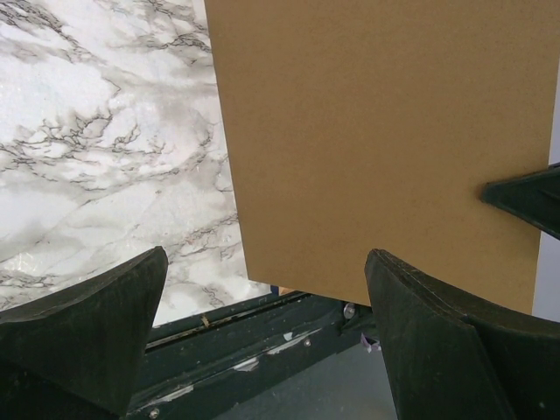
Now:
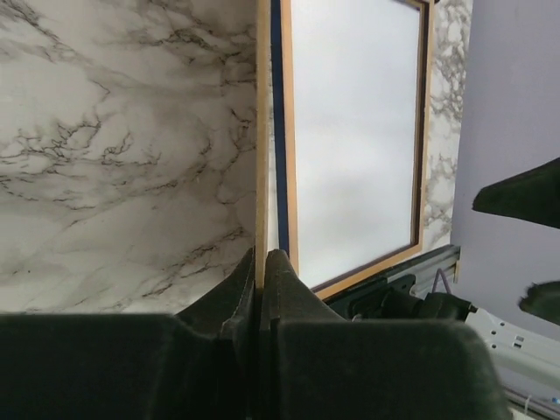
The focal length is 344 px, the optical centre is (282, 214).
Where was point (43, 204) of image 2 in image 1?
[61, 184]
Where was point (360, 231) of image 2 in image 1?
hidden
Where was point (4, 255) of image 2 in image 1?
[29, 227]
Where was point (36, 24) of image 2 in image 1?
[59, 30]
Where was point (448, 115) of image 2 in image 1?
hidden
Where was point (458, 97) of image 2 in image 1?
hidden
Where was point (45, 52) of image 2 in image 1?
[66, 55]
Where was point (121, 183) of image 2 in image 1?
[129, 169]
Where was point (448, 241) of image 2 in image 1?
hidden
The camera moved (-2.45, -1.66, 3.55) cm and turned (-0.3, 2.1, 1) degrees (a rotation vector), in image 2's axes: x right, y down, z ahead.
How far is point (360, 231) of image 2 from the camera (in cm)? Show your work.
In image 1: hidden, so can't triangulate
Estimated depth ≈ 53.8 cm
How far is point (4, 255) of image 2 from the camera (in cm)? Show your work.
In image 1: (29, 227)
Lens distortion: small
With the camera's turn undone = (29, 227) rotated by (0.3, -2.1, -1) degrees = (9, 230)
Shift in y = 230 − 255 = -25 px
Pixels from centre = 230 − 214 = 16 px
Depth = (focal length × move down − pixels from centre × move ahead) ÷ shift = (344 × (-1.66) − 16 × 3.55) ÷ (-25) = (-571.04 − 56.8) ÷ (-25) = -627.84 ÷ (-25) = 25.1 cm
